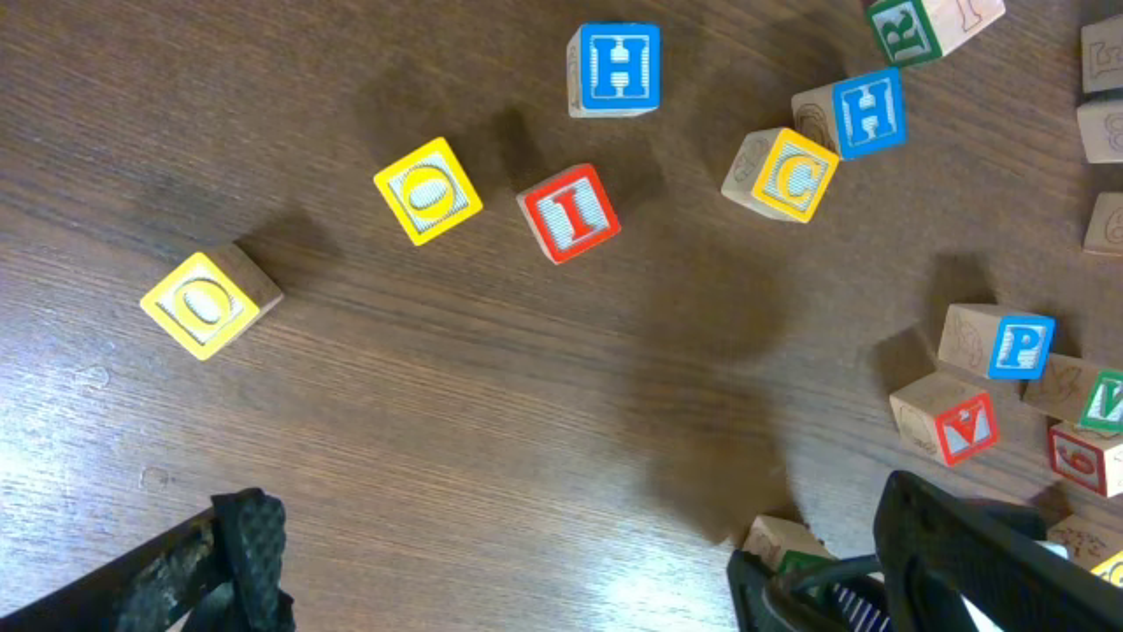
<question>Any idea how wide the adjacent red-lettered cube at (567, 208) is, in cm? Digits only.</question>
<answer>3.1</answer>
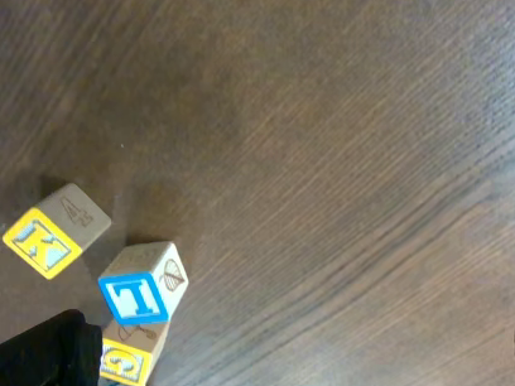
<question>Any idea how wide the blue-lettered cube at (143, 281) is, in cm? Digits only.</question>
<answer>4.4</answer>
